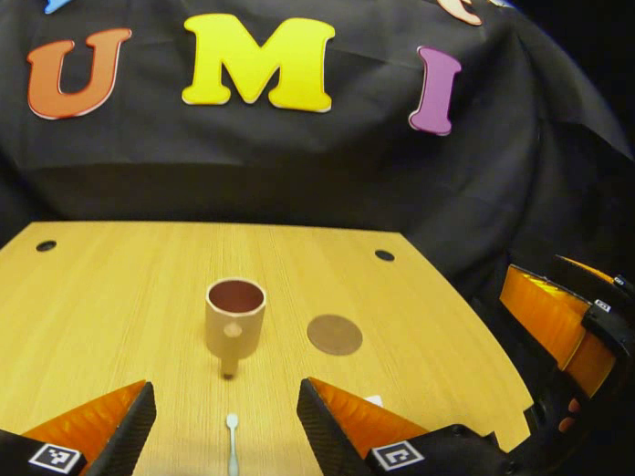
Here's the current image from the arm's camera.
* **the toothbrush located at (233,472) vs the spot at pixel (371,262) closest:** toothbrush located at (233,472)
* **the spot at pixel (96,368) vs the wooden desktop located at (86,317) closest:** spot at pixel (96,368)
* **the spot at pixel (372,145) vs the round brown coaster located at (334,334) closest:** round brown coaster located at (334,334)
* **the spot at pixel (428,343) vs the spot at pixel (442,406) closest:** spot at pixel (442,406)
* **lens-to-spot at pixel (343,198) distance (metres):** 0.760
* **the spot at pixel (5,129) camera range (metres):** 0.356
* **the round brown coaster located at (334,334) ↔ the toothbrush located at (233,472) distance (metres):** 0.268
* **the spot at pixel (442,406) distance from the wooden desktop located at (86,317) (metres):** 0.539
